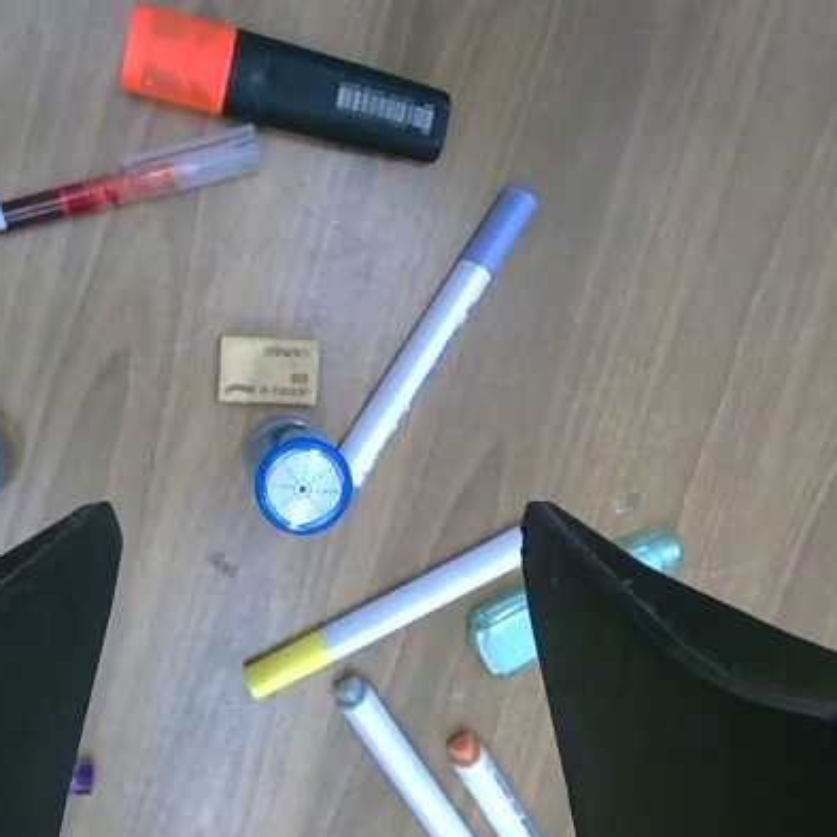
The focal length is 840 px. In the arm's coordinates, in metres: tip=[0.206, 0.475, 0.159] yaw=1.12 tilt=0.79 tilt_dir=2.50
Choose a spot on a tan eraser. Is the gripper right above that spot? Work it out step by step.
Tan eraser: at (266, 370)
Spot straight below the gripper: (269, 453)
Error right in the image ≈ 0.004 m
Error up in the image ≈ 0.021 m
Image right, in the arm's axes = (cos(yaw), sin(yaw)) = (cos(1.12), sin(1.12)) = (0.436, 0.900)
Image up, in the arm's axes = (-sin(yaw), cos(yaw)) = (-0.900, 0.436)
Move = error right * image right + error up * image up = 0.004 * (0.436, 0.900) + 0.021 * (-0.900, 0.436) = (-0.017, 0.013) m
Goal = tip + move = (0.206, 0.475) + (-0.017, 0.013) = (0.189, 0.488) m
Length of the move = sqrt((-0.017)^2 + 0.013^2) = 0.021 m
Lined up (within 0.02 m)? 0.021 >= 0.02, so no
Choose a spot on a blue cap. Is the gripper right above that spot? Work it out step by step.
Blue cap: at (517, 205)
Spot straight below the gripper: (269, 453)
Error right in the image ≈ 0.090 m
Error up in the image ≈ 0.077 m
Image right, in the arm's axes = (cos(yaw), sin(yaw)) = (cos(1.12), sin(1.12)) = (0.436, 0.900)
Image up, in the arm's axes = (-sin(yaw), cos(yaw)) = (-0.900, 0.436)
Move = error right * image right + error up * image up = 0.090 * (0.436, 0.900) + 0.077 * (-0.900, 0.436) = (-0.030, 0.115) m
Goal = tip + move = (0.206, 0.475) + (-0.030, 0.115) = (0.176, 0.590) m
Length of the move = sqrt((-0.030)^2 + 0.115^2) = 0.119 m
Lined up (within 0.02 m)? 0.119 >= 0.02, so no
